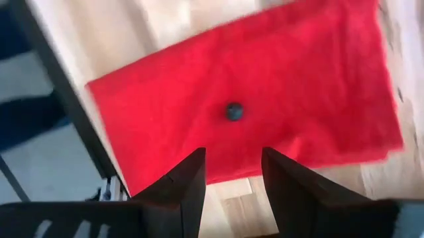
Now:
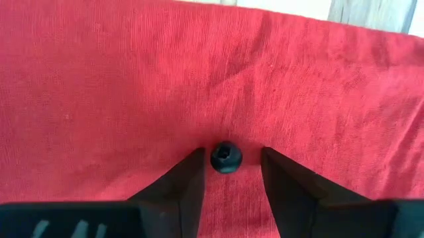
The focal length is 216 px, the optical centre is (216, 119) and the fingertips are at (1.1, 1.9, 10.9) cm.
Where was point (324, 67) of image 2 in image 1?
[262, 39]
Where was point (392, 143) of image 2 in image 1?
[334, 64]
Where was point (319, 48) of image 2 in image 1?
[255, 30]
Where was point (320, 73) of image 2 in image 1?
[262, 43]
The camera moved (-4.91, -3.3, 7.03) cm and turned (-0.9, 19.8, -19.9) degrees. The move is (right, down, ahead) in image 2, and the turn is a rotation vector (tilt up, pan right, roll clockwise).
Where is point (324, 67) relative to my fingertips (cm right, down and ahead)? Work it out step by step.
In image 1: (262, 39)
Lens distortion: small
With the camera's turn undone = (262, 39) rotated by (0.9, -19.8, 19.9) degrees = (212, 45)
Disparity in x = 212 - 324 = -112 px
Pixels from centre = 212 - 216 = -4 px
Depth = (focal length × move right - pixels from centre × move ahead) / disparity = (216 × (-4.91) - (-4) × 7.03) / (-112) = (-1060.56 - (-28.12)) / (-112) = -1032.44 / (-112) = 9.2 cm
Right of the camera = (x - centre x) × depth / focal length = (324 - 216) × 9.2 / 216 = 4.6 cm
Down from the camera = (y - centre y) × depth / focal length = (67 - 119) × 9.2 / 216 = -2.2 cm
From the fingertips = (right, down, depth) - fingertips = (4.6, -2.2, 9.2) - (1.1, 1.9, 10.9) = (3.5, -4.1, -1.7) cm
Between the fingers? no
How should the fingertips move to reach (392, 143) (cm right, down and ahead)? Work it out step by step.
In image 1: (334, 64)
Lens distortion: small
With the camera's turn undone = (334, 64) rotated by (0.9, -19.8, 19.9) degrees = (261, 94)
Disparity in x = 261 - 392 = -131 px
Pixels from centre = 261 - 216 = 45 px
Depth = (focal length × move right - pixels from centre × move ahead) / disparity = (216 × (-4.91) - 45 × 7.03) / (-131) = (-1060.56 - 316.35) / (-131) = -1376.91 / (-131) = 10.5 cm
Right of the camera = (x - centre x) × depth / focal length = (392 - 216) × 10.5 / 216 = 8.6 cm
Down from the camera = (y - centre y) × depth / focal length = (143 - 119) × 10.5 / 216 = 1.2 cm
From the fingertips = (right, down, depth) - fingertips = (8.6, 1.2, 10.5) - (1.1, 1.9, 10.9) = (7.5, -0.7, -0.4) cm
Between the fingers? no
